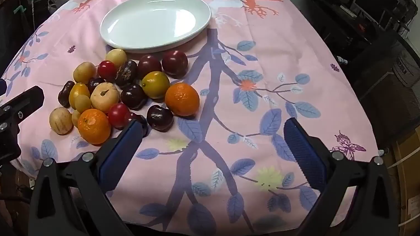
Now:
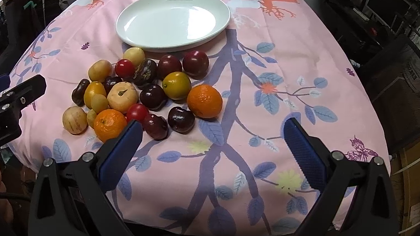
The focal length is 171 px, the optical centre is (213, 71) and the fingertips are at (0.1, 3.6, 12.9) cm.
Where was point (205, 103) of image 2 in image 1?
[181, 101]
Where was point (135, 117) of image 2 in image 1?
[116, 116]
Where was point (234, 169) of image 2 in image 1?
[211, 166]
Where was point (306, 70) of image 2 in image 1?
[287, 67]
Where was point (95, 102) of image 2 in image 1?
[79, 102]
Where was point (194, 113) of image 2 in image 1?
[172, 111]
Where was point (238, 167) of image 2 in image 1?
[215, 164]
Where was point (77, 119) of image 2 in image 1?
[62, 120]
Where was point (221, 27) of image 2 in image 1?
[200, 26]
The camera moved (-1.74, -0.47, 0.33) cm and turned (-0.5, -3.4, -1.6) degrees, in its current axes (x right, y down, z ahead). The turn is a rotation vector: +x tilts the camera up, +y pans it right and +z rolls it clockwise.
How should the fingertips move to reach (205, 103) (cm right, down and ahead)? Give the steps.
Same point in image 1: (181, 101)
Lens distortion: too large to triangulate
Depth by eye ≈ 20.1 cm
Right of the camera = (x - centre x) · depth / focal length = (205 - 213) · 20.1 / 171 = -0.9 cm
Down from the camera = (y - centre y) · depth / focal length = (103 - 71) · 20.1 / 171 = 3.8 cm
Offset = (right, down, depth) - fingertips = (-0.9, 3.8, 20.1) - (0.1, 3.6, 12.9) = (-1.0, 0.2, 7.2) cm
Between the fingers? no
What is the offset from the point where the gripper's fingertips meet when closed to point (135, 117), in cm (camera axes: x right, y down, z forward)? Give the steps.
Same point in image 1: (116, 116)
Lens distortion: too large to triangulate
Depth by eye ≈ 18.8 cm
Right of the camera ≈ -9.6 cm
Down from the camera ≈ 5.6 cm
Offset = (right, down, depth) - fingertips = (-9.6, 5.6, 18.8) - (0.1, 3.6, 12.9) = (-9.7, 2.0, 5.9) cm
Between the fingers? no
